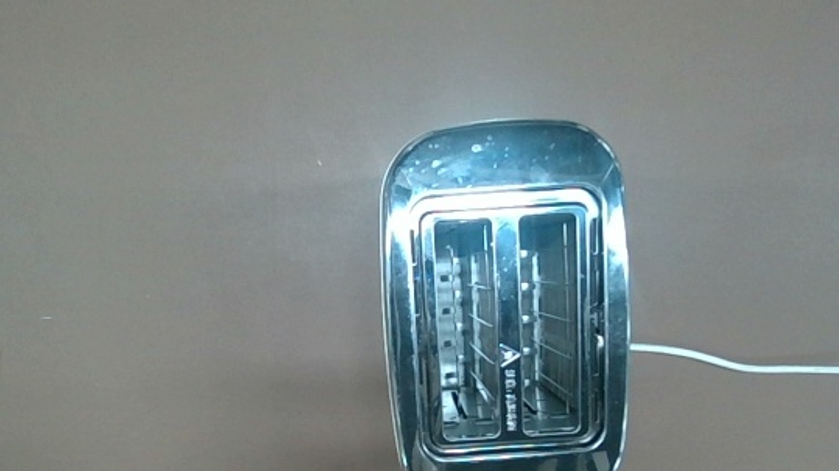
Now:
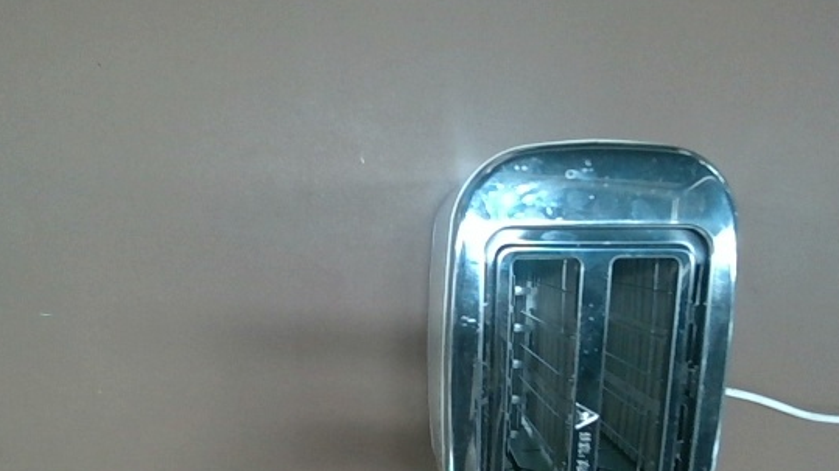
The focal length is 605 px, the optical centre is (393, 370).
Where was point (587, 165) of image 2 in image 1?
[489, 140]
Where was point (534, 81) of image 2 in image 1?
[465, 84]
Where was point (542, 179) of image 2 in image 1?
[452, 154]
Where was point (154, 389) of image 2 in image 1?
[146, 379]
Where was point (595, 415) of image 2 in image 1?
[517, 354]
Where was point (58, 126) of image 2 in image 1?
[51, 150]
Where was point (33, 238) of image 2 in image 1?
[33, 250]
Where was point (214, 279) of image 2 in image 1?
[194, 276]
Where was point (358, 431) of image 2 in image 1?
[332, 406]
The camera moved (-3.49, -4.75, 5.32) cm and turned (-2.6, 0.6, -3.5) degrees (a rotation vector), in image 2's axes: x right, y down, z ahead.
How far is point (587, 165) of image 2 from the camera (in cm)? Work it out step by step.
In image 1: (489, 140)
Lens distortion: small
Corrected for the turn = (489, 140) rotated by (2.6, -0.6, 3.5) degrees = (499, 115)
Disparity in x = 499 - 587 = -88 px
Pixels from centre = 499 - 393 = 106 px
Depth = (focal length · move right - pixels from centre · move ahead) / disparity = (605 · (-3.49) - 106 · 5.32) / (-88) = (-2111.45 - 563.92) / (-88) = -2675.37 / (-88) = 30.4 cm
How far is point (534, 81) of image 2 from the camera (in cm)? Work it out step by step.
In image 1: (465, 84)
Lens distortion: small
Corrected for the turn = (465, 84) rotated by (2.6, -0.6, 3.5) degrees = (479, 55)
Disparity in x = 479 - 534 = -55 px
Pixels from centre = 479 - 393 = 86 px
Depth = (focal length · move right - pixels from centre · move ahead) / disparity = (605 · (-3.49) - 86 · 5.32) / (-55) = (-2111.45 - 457.52) / (-55) = -2568.97 / (-55) = 46.7 cm
